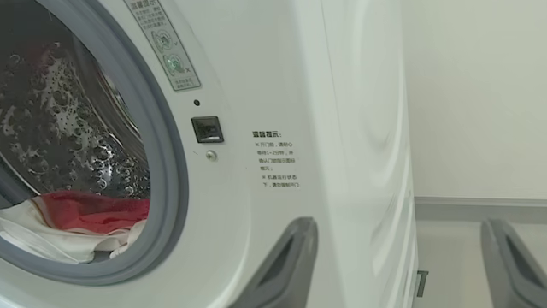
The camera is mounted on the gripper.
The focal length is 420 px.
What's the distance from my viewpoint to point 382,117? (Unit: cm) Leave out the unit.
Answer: 51.0
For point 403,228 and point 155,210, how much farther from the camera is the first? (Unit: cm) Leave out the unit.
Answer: 25.7
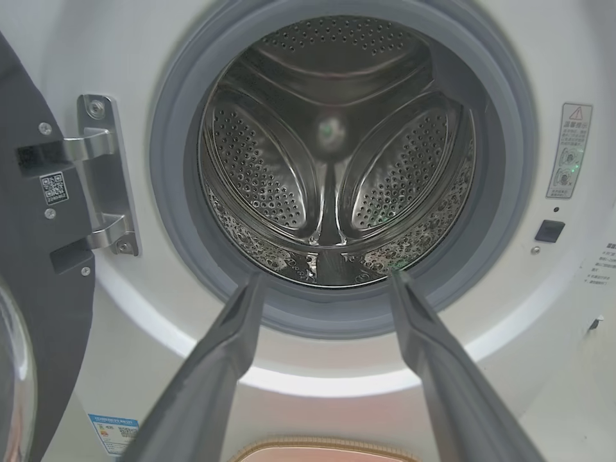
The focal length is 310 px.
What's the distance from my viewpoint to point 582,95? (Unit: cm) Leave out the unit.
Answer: 21.7
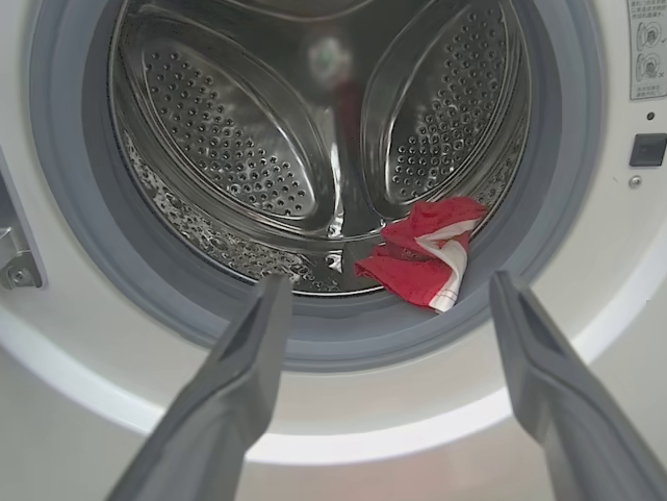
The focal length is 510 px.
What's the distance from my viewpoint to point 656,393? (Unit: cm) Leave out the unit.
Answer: 36.2
